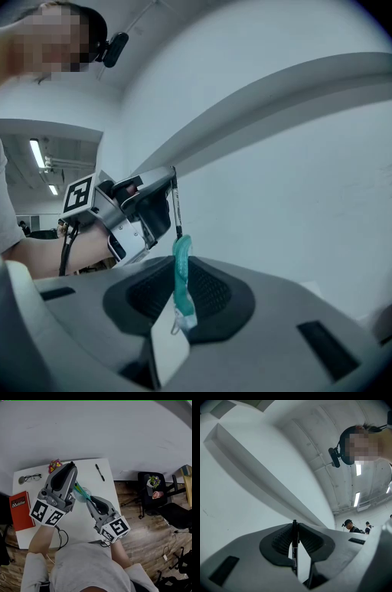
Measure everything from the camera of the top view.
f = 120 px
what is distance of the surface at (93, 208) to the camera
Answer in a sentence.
I'd estimate 4.5 inches.

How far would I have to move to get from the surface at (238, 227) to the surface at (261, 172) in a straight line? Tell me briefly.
Around 10.3 inches.

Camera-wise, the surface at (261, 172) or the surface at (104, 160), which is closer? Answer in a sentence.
The nearer one is the surface at (261, 172).

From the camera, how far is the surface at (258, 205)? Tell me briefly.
About 18.5 inches.

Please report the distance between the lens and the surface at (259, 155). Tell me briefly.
Estimated at 18.3 inches.

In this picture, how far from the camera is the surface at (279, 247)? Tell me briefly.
Somewhere near 16.0 inches.

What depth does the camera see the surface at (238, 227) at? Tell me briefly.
Approximately 20.2 inches.

